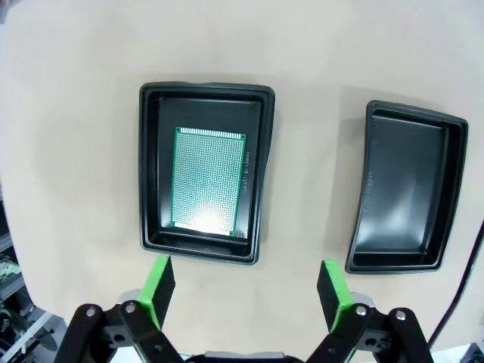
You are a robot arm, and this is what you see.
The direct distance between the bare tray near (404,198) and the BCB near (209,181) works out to 23.4 centimetres.
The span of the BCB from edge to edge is 7.9 centimetres.
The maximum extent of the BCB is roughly 12.0 centimetres.
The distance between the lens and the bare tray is 28.5 centimetres.
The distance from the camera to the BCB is 30.5 centimetres.
